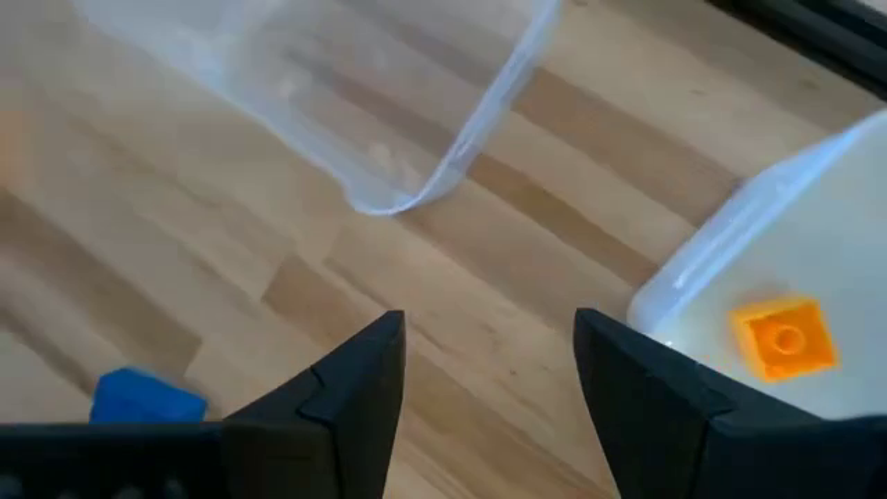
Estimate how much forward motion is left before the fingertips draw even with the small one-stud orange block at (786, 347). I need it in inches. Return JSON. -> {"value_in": 3.3}
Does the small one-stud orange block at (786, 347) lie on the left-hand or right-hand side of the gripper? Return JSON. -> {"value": "right"}
